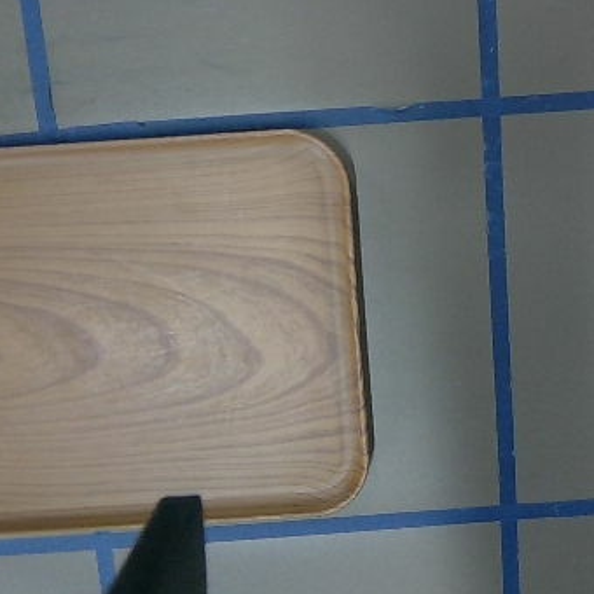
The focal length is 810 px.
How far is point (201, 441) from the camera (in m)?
0.472
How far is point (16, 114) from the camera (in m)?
0.442
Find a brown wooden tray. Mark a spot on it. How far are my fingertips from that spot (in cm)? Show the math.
Where the fingertips would meet: at (444, 513), depth ≈ 16.0 cm
Brown wooden tray: at (82, 324), depth ≈ 46.0 cm
Forward = object depth - fingertip depth = 46.0 - 16.0 = 30.0 cm
Right of the fingertips ≈ -18.2 cm
Down from the fingertips ≈ 0.0 cm
Straight-line distance = sqrt(forward^2 + right^2 + down^2) = sqrt(30.0^2 + (-18.2)^2 + 0.0^2) = 35.1 cm
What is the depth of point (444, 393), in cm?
47.3
